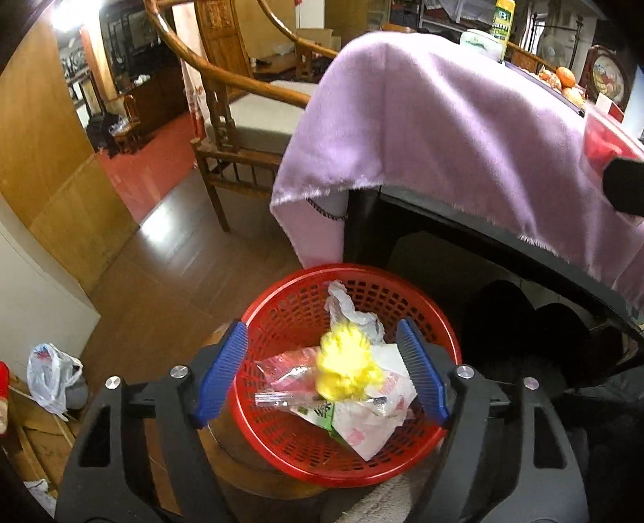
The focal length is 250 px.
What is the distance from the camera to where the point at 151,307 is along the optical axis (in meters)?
0.791

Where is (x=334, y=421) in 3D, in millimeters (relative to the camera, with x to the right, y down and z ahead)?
(12, 162, 206)

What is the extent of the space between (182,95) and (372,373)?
138.63 inches

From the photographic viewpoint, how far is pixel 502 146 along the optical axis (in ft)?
0.331

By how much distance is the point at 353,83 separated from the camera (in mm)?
116

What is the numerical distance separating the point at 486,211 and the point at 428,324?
5.30 inches

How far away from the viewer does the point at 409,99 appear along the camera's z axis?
0.360 ft

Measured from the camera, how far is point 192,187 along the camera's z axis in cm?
123.9

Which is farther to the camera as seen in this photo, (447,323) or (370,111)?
(447,323)

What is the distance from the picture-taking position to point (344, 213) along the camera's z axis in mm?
199

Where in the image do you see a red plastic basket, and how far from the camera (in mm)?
(282, 451), 154 mm

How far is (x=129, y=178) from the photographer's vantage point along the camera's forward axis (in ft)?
5.087

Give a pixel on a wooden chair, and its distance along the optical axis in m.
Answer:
(242, 133), 0.591 m

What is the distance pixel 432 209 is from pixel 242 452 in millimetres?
397

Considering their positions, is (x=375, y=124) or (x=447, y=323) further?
(x=447, y=323)

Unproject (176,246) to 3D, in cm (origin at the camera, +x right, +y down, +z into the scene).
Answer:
(-65.5, -5.2, 97.5)

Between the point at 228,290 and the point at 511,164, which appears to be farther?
the point at 228,290

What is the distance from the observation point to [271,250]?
37.21 inches

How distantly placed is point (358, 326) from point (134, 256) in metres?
1.182
